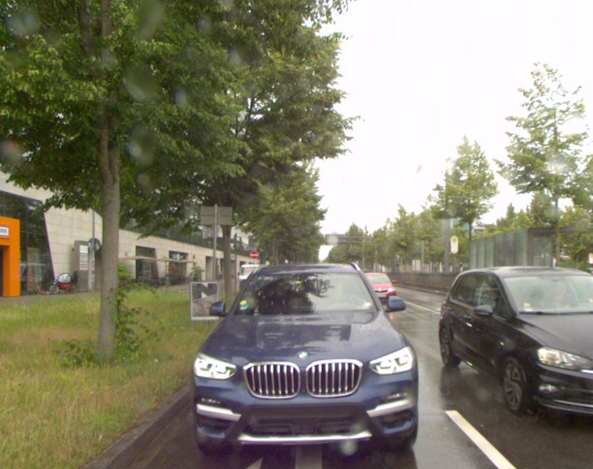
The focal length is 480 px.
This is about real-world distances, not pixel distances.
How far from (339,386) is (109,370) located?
182 inches

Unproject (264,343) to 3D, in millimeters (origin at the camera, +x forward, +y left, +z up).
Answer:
(4106, 265, -944)

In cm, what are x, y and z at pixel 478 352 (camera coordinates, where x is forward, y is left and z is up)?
(581, -229, -148)

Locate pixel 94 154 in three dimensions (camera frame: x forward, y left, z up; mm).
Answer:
(6759, 2687, 1045)

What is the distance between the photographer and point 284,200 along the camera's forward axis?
112 ft

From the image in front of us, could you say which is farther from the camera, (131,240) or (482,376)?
(131,240)

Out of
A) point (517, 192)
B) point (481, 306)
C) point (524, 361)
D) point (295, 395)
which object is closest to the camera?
point (295, 395)

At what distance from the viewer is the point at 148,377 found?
21.3 ft

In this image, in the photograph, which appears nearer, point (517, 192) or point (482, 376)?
point (482, 376)

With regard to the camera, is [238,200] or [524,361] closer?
[524,361]

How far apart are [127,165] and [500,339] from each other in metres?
5.76

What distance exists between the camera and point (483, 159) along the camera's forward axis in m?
26.1

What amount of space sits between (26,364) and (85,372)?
1459mm

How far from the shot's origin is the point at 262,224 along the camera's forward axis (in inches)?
1384

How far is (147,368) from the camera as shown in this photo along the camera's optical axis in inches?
273

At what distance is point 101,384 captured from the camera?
6342mm

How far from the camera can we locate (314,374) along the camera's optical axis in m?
3.38

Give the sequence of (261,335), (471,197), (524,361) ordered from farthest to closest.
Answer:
(471,197), (524,361), (261,335)

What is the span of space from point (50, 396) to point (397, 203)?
43.7 m

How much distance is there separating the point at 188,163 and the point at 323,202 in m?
28.4

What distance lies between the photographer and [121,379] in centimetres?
658

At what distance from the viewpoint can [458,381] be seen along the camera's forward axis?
6.71 metres

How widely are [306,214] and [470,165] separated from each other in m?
13.6
